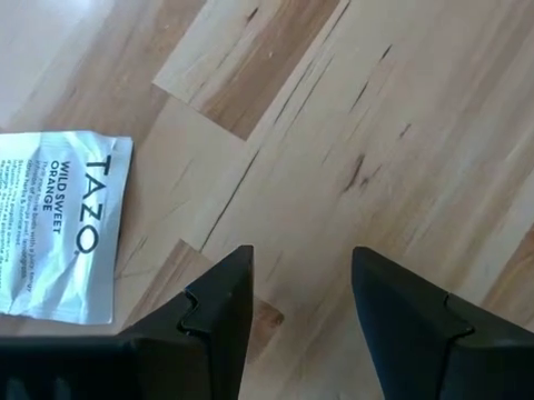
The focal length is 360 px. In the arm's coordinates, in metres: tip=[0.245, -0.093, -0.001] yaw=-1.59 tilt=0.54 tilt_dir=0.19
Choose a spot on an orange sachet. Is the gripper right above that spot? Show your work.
Orange sachet: pixel (23, 227)
Spot straight below the gripper: (309, 266)
Offset right in the image ≈ -0.101 m
Offset up in the image ≈ 0.013 m
Image right, in the arm's axes = (cos(yaw), sin(yaw)) = (cos(-1.59), sin(-1.59)) = (-0.019, -1.000)
Image up, in the arm's axes = (-sin(yaw), cos(yaw)) = (1.000, -0.019)
Move = offset right × image right + offset up × image up = -0.101 × (-0.019, -1.000) + 0.013 × (1.000, -0.019) = (0.015, 0.101) m
Target = tip + move = (0.245, -0.093) + (0.015, 0.101) = (0.260, 0.008) m
Length of the move = √(0.015² + 0.101²) = 0.102 m
Lined up (within 0.02 m)? 0.102 ≥ 0.02, so no
